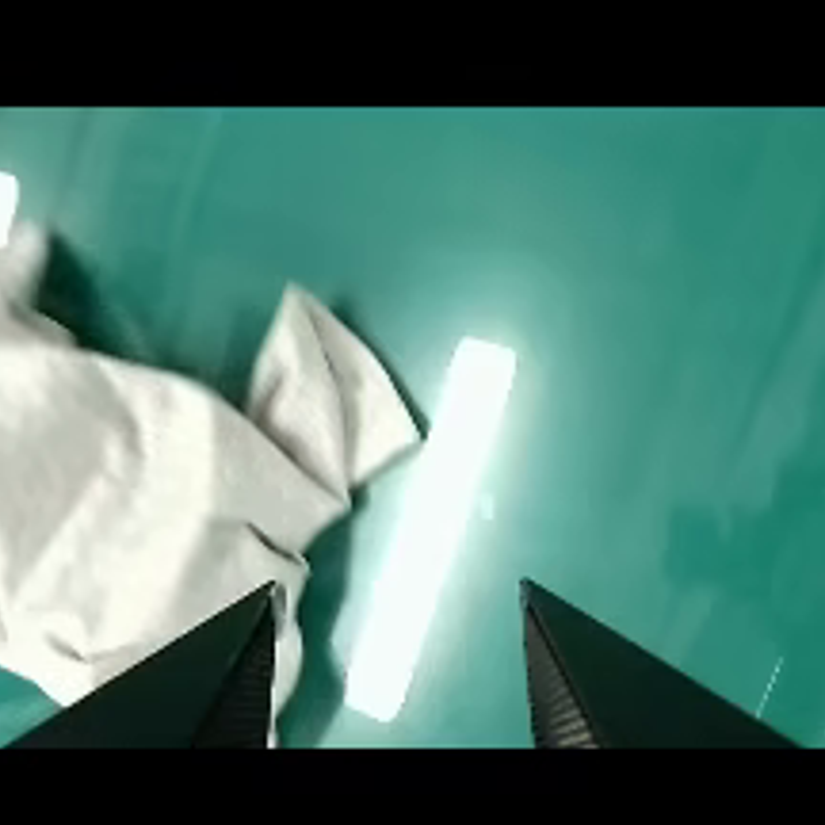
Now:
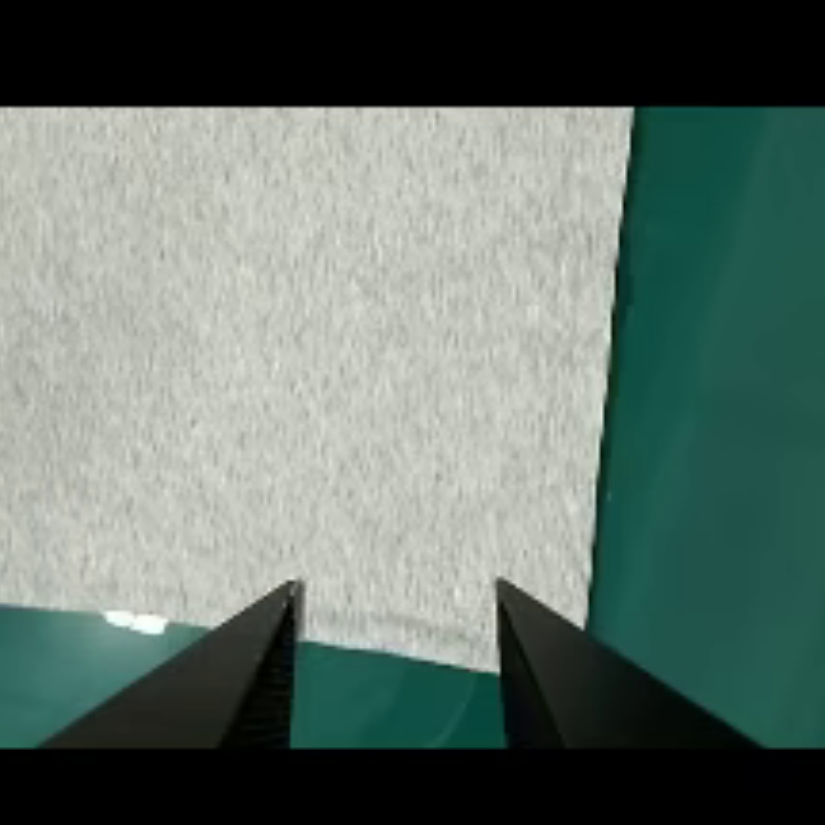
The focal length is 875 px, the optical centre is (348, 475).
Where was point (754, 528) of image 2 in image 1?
out of view
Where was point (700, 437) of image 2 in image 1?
out of view
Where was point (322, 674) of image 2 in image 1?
out of view
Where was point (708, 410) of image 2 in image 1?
out of view
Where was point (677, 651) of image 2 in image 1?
out of view
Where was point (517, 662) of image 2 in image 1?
on the gripper
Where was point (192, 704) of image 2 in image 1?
on the gripper
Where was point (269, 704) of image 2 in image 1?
on the gripper
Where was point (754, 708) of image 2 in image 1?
out of view
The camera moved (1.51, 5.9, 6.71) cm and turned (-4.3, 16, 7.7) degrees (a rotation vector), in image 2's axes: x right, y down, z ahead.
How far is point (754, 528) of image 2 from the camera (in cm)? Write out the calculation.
Match in image 1: out of view, so can't triangulate
Depth ≈ 33.1 cm
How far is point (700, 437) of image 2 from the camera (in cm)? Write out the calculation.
Match in image 1: out of view, so can't triangulate
Depth ≈ 33.2 cm
